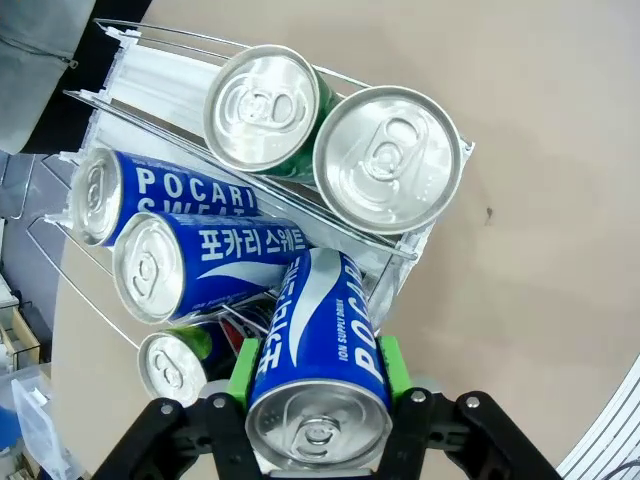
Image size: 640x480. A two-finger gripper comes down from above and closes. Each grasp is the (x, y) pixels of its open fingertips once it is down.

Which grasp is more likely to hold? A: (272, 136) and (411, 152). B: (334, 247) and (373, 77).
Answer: B

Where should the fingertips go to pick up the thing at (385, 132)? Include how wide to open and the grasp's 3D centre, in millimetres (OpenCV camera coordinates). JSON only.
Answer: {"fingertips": [[309, 208], [366, 78]], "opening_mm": 63, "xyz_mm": [7, -43, 152]}

